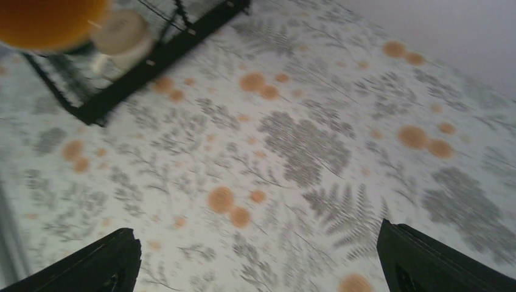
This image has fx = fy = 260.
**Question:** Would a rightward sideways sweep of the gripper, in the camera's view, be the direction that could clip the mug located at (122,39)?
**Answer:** no

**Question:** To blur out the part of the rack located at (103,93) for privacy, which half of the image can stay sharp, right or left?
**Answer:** right

